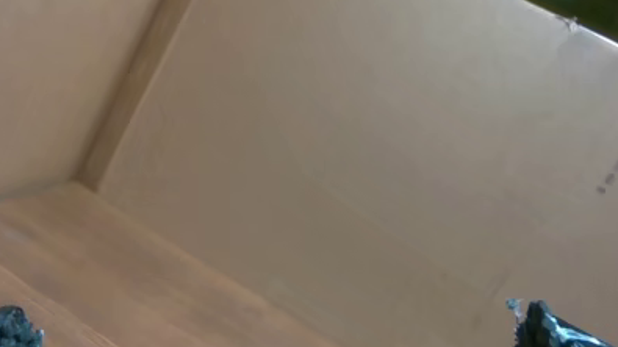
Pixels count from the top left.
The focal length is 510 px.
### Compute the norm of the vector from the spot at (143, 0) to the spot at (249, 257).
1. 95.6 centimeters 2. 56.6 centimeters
2

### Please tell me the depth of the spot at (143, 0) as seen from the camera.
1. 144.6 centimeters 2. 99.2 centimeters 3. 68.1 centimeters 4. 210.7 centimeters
2

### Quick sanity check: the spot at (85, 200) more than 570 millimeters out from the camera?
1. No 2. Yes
2

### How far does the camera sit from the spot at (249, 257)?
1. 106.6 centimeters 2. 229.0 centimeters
1

